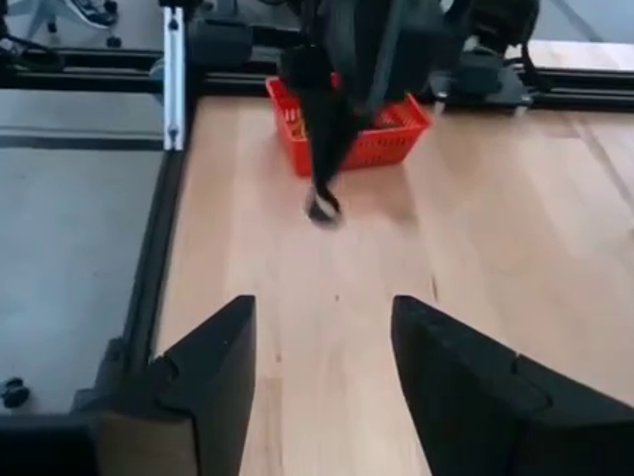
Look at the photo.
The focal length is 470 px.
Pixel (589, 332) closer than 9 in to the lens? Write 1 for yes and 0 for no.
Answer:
0
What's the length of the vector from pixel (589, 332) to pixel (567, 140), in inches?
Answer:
11.0 in
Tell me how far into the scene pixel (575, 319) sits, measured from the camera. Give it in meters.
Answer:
0.421 m
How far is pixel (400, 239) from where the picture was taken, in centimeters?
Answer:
46.1 cm
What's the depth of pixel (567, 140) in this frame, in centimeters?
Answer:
59.5 cm
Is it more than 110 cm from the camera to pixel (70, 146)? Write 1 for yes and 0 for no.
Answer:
1
